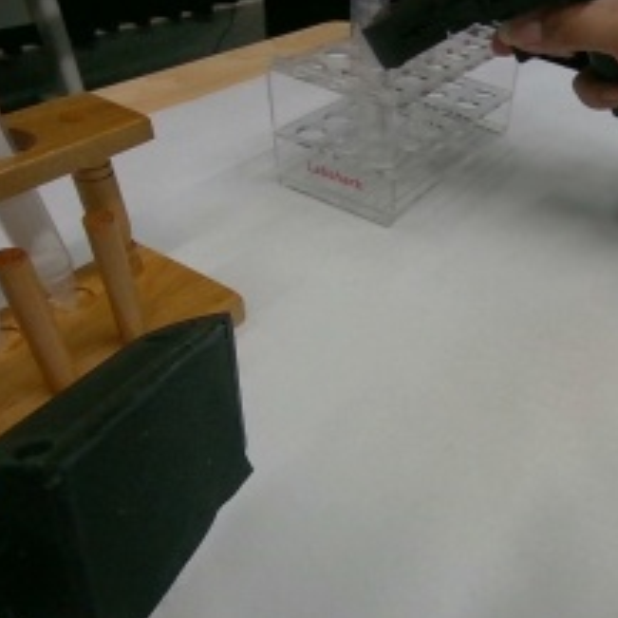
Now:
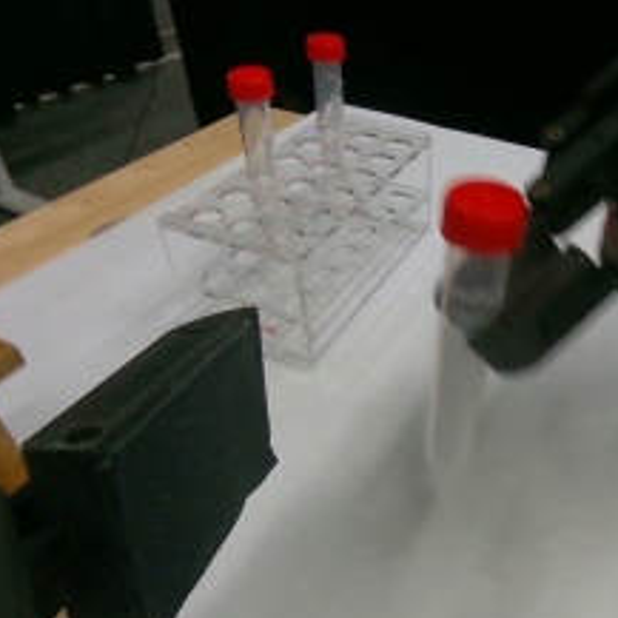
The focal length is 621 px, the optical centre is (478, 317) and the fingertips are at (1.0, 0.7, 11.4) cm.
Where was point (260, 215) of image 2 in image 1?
[360, 71]
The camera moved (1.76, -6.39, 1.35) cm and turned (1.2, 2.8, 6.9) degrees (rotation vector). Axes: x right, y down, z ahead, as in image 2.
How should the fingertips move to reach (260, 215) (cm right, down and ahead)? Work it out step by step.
Same point in image 1: (360, 71)
Lens distortion: small
With the camera's turn undone = (360, 71) rotated by (-1.2, -2.8, -6.9) degrees = (301, 101)
Disparity in y = 101 - 215 = -114 px
Pixels from centre = 101 - 317 = -216 px
Depth = (focal length * move down - pixels from centre * move ahead) / disparity = (621 * (-6.39) - (-216) * 1.35) / (-114) = (-3968.19 - (-291.6)) / (-114) = -3676.59 / (-114) = 32.3 cm
Right of the camera = (x - centre x) * depth / focal length = (260 - 478) * 32.3 / 621 = -11.3 cm
Down from the camera = (y - centre y) * depth / focal length = (215 - 317) * 32.3 / 621 = -5.3 cm
From the fingertips = (right, down, depth) - fingertips = (-11.3, -5.3, 32.3) - (1.0, 0.7, 11.4) = (-12.3, -6.0, 20.9) cm
Would closing now pinch that exact spot? no
